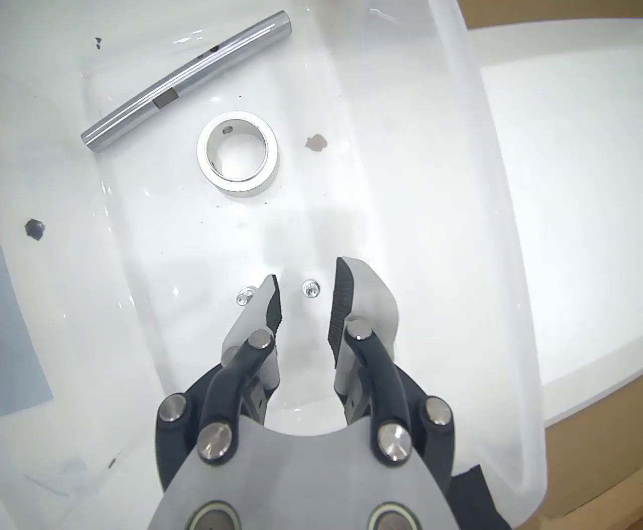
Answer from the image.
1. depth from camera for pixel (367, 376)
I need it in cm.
7.2 cm
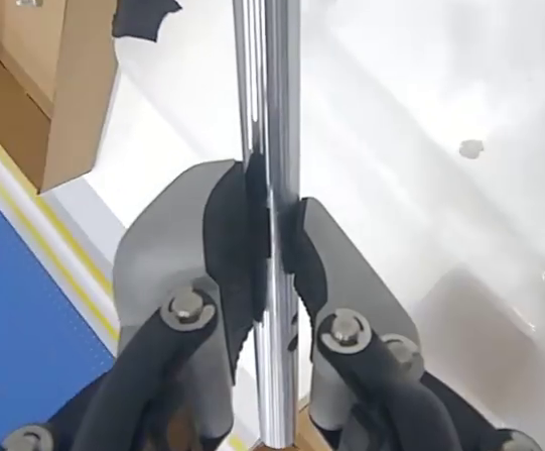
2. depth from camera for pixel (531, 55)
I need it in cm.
22.3 cm
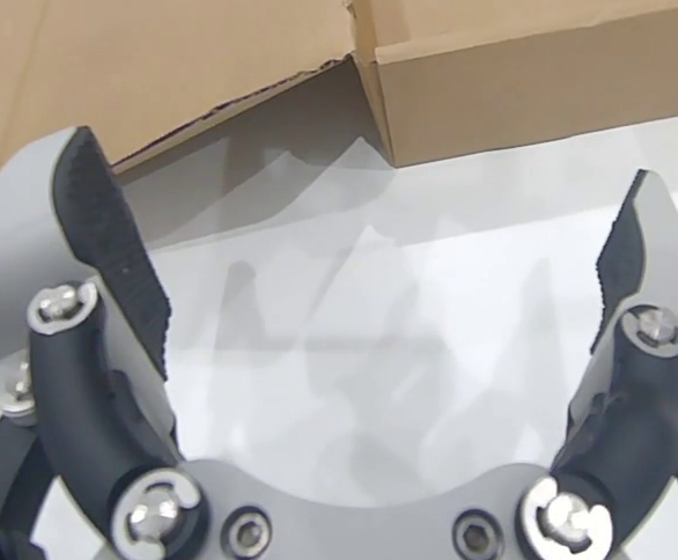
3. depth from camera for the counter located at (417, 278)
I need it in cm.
21.6 cm
